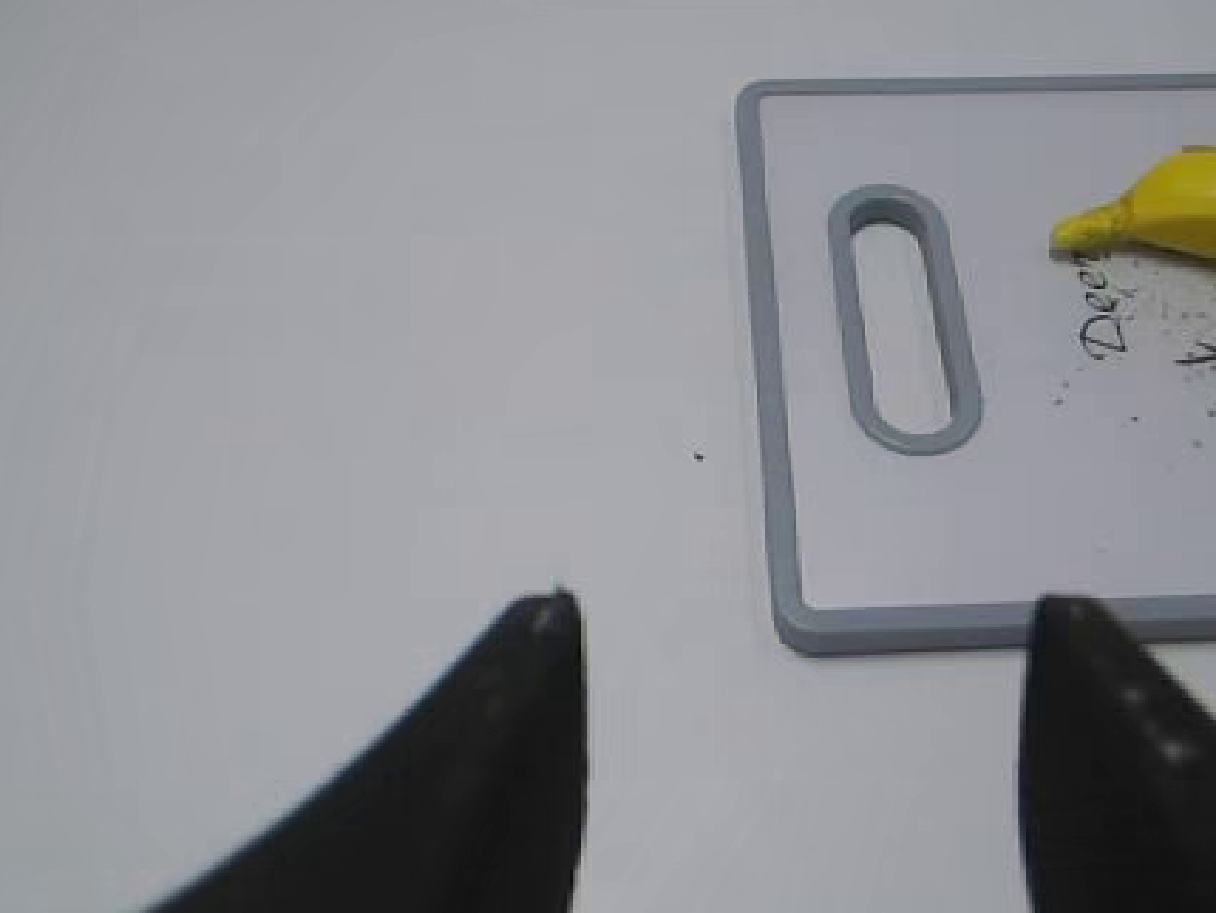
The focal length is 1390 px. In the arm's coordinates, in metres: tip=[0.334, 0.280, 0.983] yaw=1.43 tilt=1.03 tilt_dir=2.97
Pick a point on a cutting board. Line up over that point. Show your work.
Cutting board: pixel (1143, 435)
Spot straight below the gripper: below the picture
Offset right in the picture ≈ 0.118 m
Offset up in the picture ≈ 0.193 m
Picture right, in the arm's axes = (cos(yaw), sin(yaw)) = (cos(1.43), sin(1.43)) = (0.140, 0.990)
Picture up, in the arm's axes = (-sin(yaw), cos(yaw)) = (-0.990, 0.140)
Move = offset right * picture right + offset up * picture up = 0.118 * (0.140, 0.990) + 0.193 * (-0.990, 0.140) = (-0.175, 0.144) m
Goal = tip + move = (0.334, 0.280) + (-0.175, 0.144) = (0.159, 0.424) m
Length of the move = sqrt((-0.175)^2 + 0.144^2) = 0.227 m
Lined up to begin with (within 0.02 m)? 0.227 >= 0.02, so no
